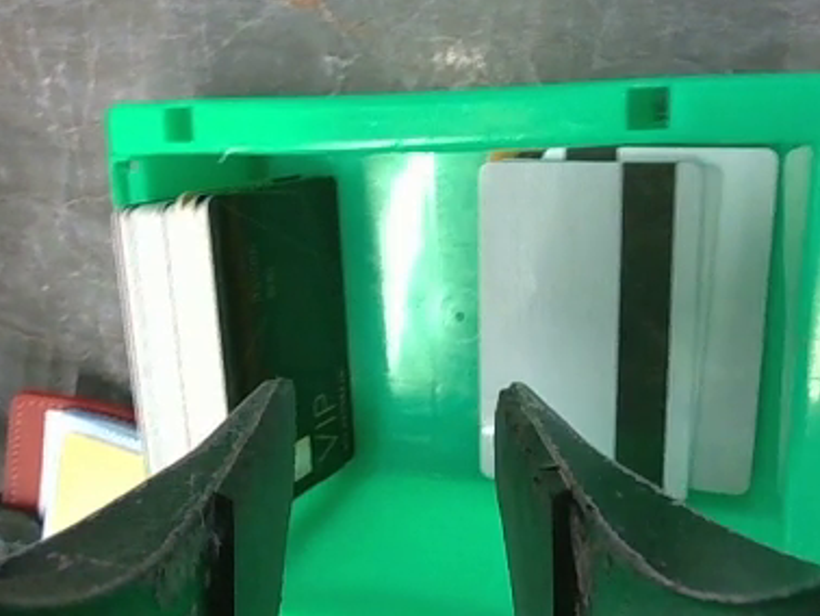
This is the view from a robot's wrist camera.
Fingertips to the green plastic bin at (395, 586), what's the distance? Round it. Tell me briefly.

Measured from the fingertips, the green plastic bin at (395, 586) is 0.07 meters away.

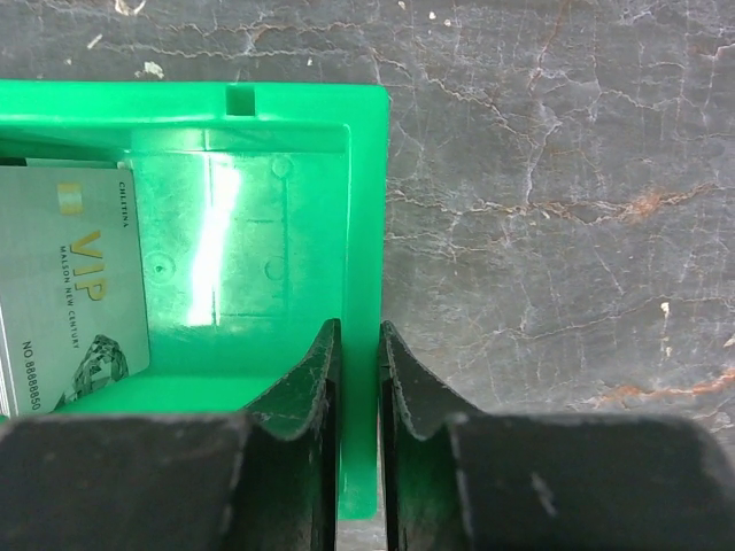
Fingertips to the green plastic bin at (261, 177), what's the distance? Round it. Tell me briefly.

Measured from the fingertips, the green plastic bin at (261, 177) is 0.08 meters away.

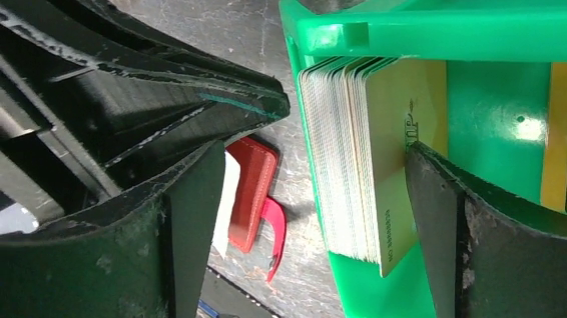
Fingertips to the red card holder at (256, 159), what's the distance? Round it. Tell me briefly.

Measured from the fingertips, the red card holder at (256, 159) is 0.11 meters away.

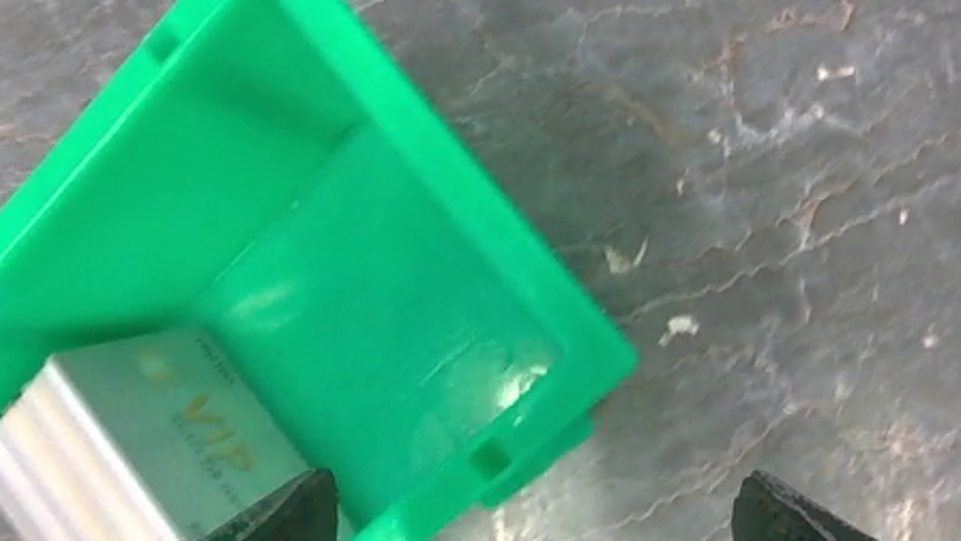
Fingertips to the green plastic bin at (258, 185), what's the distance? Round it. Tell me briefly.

Measured from the fingertips, the green plastic bin at (258, 185) is 0.14 meters away.

